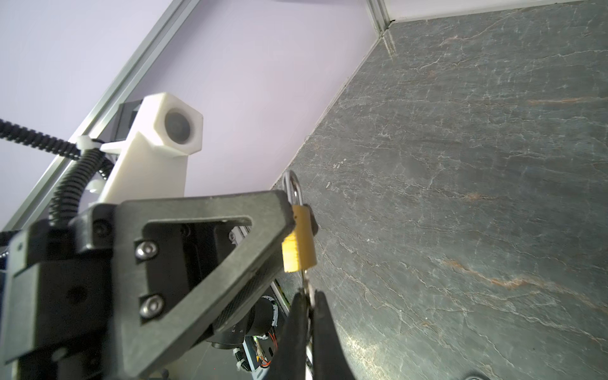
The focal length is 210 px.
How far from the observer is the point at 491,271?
0.276 meters

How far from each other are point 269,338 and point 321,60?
66.2cm

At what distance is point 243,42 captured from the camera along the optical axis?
0.489m

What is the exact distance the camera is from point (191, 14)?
1.389ft

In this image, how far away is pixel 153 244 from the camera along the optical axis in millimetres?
92

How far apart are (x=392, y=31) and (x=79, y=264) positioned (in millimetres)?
761

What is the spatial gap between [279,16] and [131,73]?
341 millimetres

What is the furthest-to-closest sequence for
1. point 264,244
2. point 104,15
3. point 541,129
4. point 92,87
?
point 92,87 > point 104,15 > point 541,129 > point 264,244

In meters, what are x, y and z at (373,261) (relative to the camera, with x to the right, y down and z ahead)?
(0.115, 0.127, 0.369)

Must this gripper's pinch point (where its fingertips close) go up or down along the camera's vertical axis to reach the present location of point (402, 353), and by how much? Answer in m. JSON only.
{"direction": "down", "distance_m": 0.170}

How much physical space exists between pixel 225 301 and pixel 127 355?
0.123 ft

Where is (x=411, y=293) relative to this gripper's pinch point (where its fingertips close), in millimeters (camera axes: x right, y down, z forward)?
(156, 104, 223)

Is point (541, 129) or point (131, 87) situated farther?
point (131, 87)

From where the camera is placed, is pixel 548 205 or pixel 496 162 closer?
pixel 548 205

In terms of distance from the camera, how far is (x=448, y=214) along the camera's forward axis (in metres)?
0.333

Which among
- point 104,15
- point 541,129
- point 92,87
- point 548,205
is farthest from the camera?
point 92,87

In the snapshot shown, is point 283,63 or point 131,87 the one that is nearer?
point 131,87

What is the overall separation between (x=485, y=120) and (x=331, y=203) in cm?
30.8

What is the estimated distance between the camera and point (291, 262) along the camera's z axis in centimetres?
8.4

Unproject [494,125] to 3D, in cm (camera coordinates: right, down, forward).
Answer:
(30.6, -8.8, 34.9)

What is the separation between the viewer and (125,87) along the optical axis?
0.403 metres

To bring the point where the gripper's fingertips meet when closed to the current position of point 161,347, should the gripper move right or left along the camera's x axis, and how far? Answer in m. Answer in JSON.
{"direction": "left", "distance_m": 0.052}

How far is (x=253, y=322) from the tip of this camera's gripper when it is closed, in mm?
322

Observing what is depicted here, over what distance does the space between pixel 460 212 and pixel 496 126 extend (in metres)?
0.150

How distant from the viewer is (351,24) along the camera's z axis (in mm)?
624

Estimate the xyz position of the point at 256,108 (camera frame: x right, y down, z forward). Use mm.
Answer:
(-133, -183, 559)

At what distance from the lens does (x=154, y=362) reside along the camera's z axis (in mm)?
78
